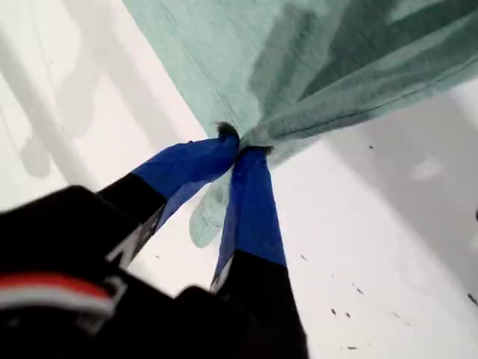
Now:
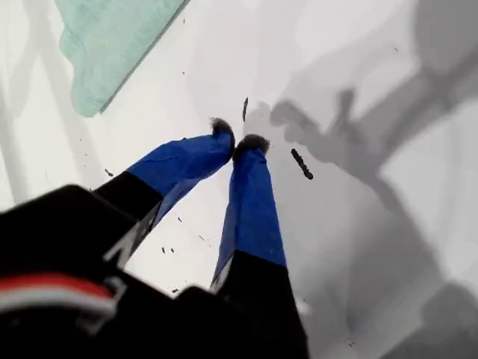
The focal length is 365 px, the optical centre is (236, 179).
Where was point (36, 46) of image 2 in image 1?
[121, 87]
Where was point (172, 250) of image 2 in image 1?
[347, 314]
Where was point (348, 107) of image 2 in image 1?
out of view
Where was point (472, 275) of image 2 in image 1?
out of view
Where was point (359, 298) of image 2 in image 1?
out of view
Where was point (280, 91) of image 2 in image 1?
out of view
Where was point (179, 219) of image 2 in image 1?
[358, 291]
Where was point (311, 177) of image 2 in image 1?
out of view
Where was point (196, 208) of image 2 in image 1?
[386, 287]
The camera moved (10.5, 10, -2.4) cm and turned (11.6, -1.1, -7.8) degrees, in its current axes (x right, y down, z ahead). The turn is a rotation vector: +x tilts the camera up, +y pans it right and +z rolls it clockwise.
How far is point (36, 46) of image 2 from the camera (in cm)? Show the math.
Same point in image 1: (121, 87)
Lens distortion: small
Corrected for the turn = (121, 87) rotated by (-11.6, 1.1, 7.8) degrees = (140, 149)
Shift in x = 140 - 36 = 104 px
Pixels from centre = 140 - 236 = -96 px
Depth = (focal length * move right - pixels from centre * move ahead) / shift = (365 * 10.5 - (-96) * (-2.4)) / 104 = (3832.5 - 230.4) / 104 = 3602.1 / 104 = 34.6 cm
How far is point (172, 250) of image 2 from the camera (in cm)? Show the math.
Same point in image 1: (347, 314)
Lens distortion: small
Corrected for the turn = (347, 314) rotated by (-11.6, 1.1, 7.8) degrees = (340, 424)
Shift in y = 424 - 250 = 174 px
Pixels from centre = 424 - 179 = 245 px
Depth = (focal length * move down - pixels from centre * move ahead) / shift = (365 * 10 - 245 * (-2.4)) / 174 = (3650 - (-588)) / 174 = 4238 / 174 = 24.4 cm
